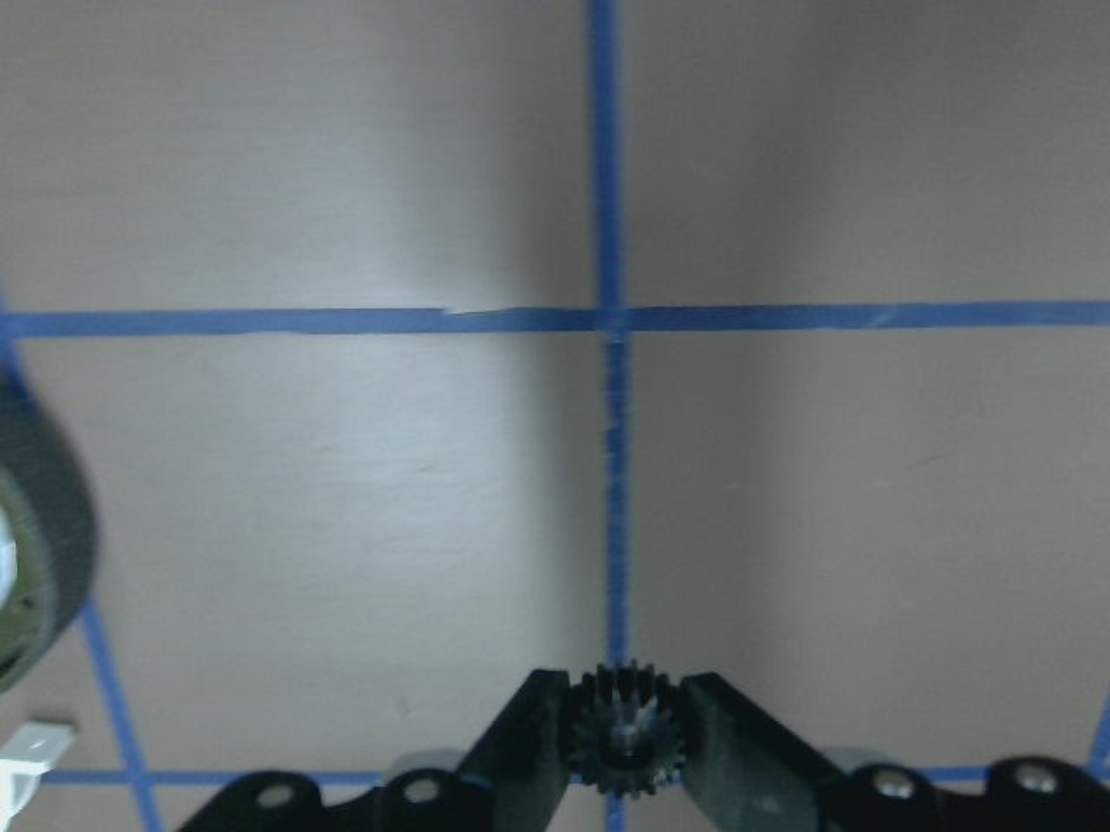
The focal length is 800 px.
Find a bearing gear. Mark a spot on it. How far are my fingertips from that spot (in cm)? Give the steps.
Where the fingertips would meet: pixel (622, 707), depth ≈ 16.0 cm
Bearing gear: pixel (626, 737), depth ≈ 14.2 cm
Forward = object depth - fingertip depth = 14.2 - 16.0 = -1.8 cm
Right of the fingertips ≈ -0.1 cm
Down from the fingertips ≈ -0.1 cm
Total distance = √(forward² + right² + down²) = √((-1.8)² + (-0.1)² + (-0.1)²) = 1.8 cm
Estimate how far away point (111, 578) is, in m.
0.364
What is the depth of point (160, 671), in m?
0.388
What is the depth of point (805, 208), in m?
0.299
